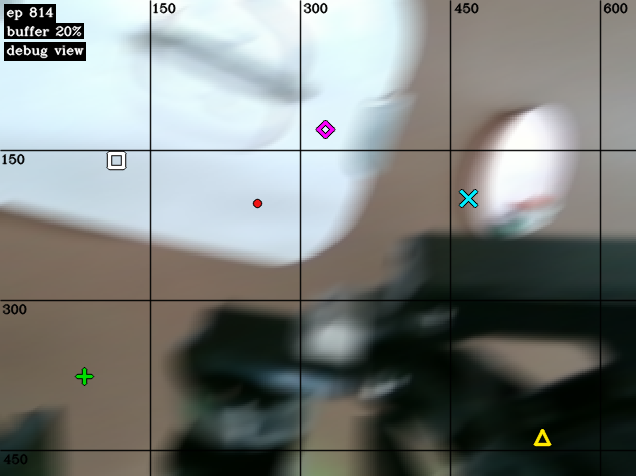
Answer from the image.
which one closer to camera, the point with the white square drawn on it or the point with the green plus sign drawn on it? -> point with the white square drawn on it
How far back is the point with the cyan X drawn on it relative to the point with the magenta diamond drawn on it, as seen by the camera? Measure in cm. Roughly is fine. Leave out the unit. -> 40
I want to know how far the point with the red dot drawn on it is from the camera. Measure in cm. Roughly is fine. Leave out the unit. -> 46
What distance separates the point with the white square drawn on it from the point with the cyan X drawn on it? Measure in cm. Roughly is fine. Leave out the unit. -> 60
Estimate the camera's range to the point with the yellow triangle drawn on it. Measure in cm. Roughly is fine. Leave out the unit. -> 20
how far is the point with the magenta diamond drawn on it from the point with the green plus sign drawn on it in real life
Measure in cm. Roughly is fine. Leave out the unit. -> 33
